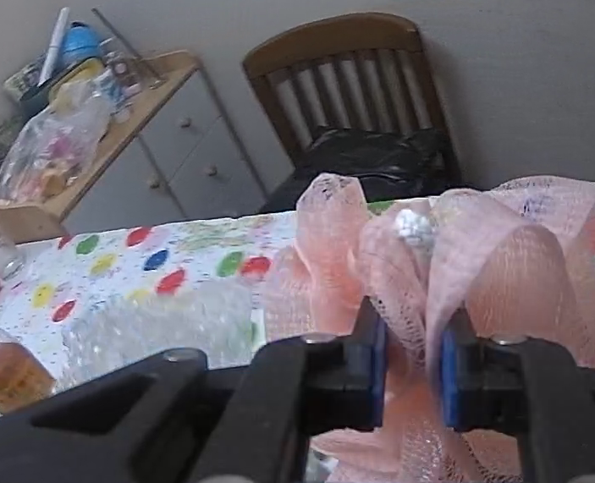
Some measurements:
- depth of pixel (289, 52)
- about 1334 millimetres
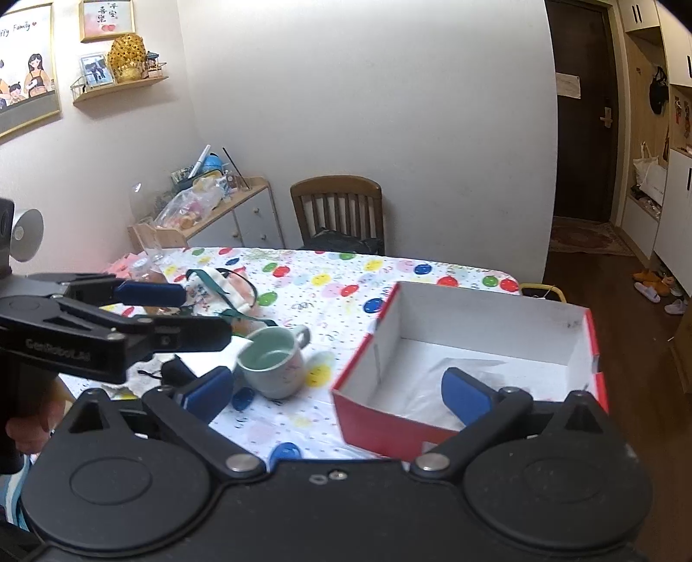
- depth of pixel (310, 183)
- about 1349 millimetres
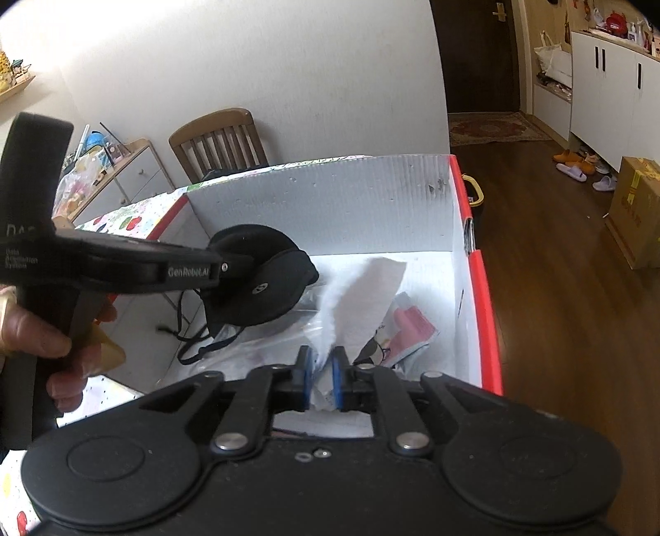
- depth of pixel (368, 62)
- about 880 millimetres
